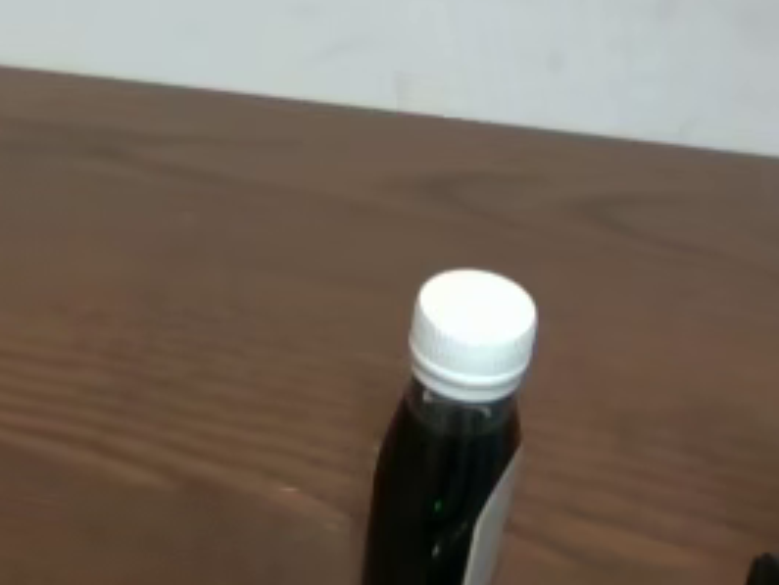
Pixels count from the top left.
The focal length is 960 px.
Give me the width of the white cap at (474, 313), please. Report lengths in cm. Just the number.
2.8
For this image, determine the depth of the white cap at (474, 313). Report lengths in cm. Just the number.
23.0
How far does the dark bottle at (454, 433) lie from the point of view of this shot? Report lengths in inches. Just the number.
9.4
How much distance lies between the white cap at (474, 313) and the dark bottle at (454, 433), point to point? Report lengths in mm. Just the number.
32
